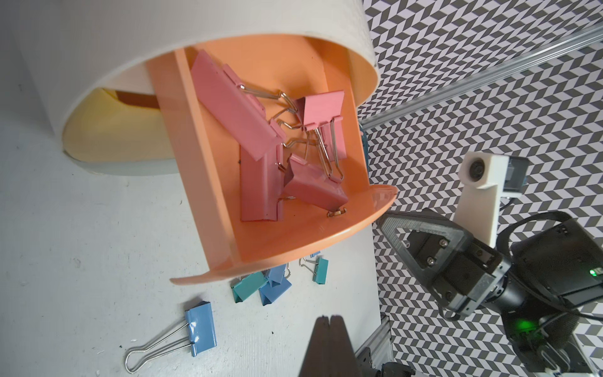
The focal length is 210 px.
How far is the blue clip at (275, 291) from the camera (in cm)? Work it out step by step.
Actual size ≈ 5.4 cm
Endpoints: (260, 297), (291, 285)
Apparent size = √((291 - 260)² + (297 - 285)²) = 33 px
Depth = focal length × actual size / apparent size = 210 × 5.4 / 33 = 34.4 cm
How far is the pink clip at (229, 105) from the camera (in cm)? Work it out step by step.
Actual size ≈ 2.1 cm
Endpoints: (216, 118), (244, 93)
Apparent size = √((244 - 216)² + (118 - 93)²) = 38 px
Depth = focal length × actual size / apparent size = 210 × 2.1 / 38 = 11.6 cm
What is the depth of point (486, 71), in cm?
65.2
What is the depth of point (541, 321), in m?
0.220
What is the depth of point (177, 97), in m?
0.092
